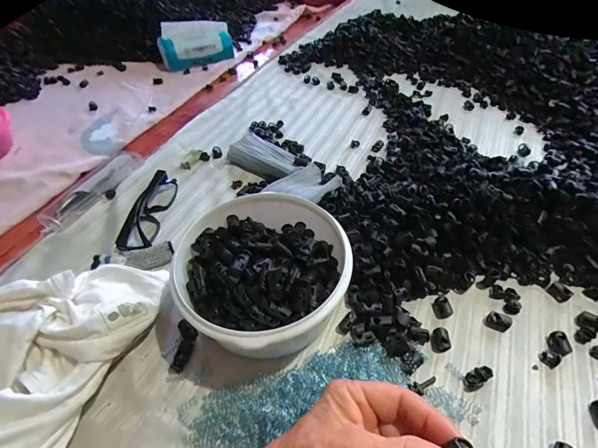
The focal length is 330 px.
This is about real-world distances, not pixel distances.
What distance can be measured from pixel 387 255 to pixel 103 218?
37.4 centimetres

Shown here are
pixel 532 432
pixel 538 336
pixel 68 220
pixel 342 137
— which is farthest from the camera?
pixel 342 137

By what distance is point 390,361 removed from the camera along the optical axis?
297 millimetres

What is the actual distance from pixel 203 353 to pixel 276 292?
105 millimetres

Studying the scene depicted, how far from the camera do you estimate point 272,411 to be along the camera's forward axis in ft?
0.899

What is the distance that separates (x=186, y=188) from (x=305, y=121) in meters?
0.251

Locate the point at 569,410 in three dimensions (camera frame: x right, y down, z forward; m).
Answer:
(0.225, 0.155, 0.275)

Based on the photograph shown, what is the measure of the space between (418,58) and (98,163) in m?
0.657

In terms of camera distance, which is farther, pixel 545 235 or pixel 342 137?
pixel 342 137

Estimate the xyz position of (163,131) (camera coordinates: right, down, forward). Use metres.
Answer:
(-0.264, -0.180, 0.645)

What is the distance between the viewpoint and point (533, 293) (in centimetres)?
34.8

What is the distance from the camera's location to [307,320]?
0.854 feet

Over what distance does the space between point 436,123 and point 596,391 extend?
412 mm

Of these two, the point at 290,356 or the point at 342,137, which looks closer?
the point at 290,356

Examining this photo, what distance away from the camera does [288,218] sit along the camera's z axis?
36.7cm

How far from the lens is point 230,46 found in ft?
2.715

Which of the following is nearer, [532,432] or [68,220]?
[532,432]

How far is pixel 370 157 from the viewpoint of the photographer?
510 mm

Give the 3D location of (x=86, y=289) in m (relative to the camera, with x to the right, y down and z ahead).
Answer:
(-0.222, 0.068, 0.346)

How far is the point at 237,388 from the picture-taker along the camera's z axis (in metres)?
0.294

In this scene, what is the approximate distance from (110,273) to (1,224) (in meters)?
0.250

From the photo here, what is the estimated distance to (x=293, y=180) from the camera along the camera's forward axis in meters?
0.441

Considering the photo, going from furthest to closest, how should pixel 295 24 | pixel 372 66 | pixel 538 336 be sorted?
1. pixel 295 24
2. pixel 372 66
3. pixel 538 336
